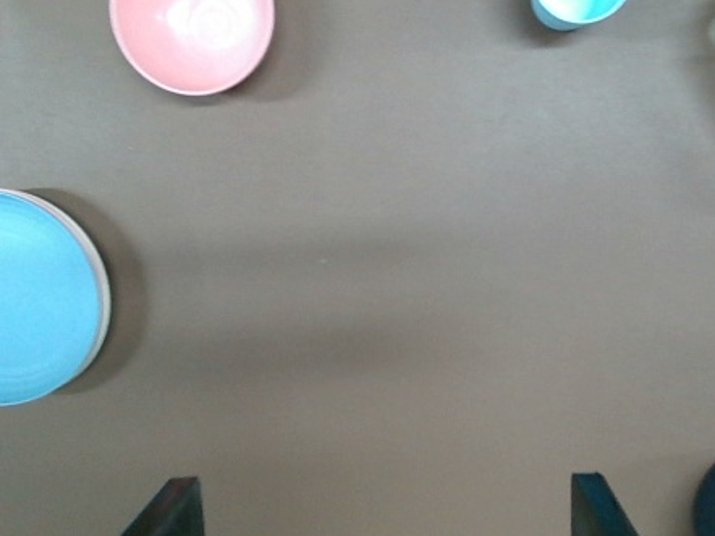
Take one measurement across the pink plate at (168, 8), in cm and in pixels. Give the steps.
True size ≈ 13.6 cm
Opposite edges: (110, 8), (274, 8)
Apparent size = 274 − 110 = 164 px
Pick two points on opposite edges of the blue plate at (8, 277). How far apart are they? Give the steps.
True size ≈ 19.7 cm
Opposite edges: (9, 191), (9, 404)
Apparent size = 404 − 191 = 213 px
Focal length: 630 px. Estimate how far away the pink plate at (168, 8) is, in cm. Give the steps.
Depth = focal length × true size / apparent size = 630 × 13.6 / 164 = 52.2 cm
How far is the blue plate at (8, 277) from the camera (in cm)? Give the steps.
Depth = focal length × true size / apparent size = 630 × 19.7 / 213 = 58.3 cm
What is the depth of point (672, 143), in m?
0.564
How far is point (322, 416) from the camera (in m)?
0.614
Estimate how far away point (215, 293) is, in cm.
60.2
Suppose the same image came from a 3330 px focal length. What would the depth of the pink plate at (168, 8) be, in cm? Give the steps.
Depth = focal length × true size / apparent size = 3330 × 13.6 / 164 = 276.1 cm
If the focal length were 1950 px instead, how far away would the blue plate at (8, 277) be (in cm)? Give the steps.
Depth = focal length × true size / apparent size = 1950 × 19.7 / 213 = 180.4 cm
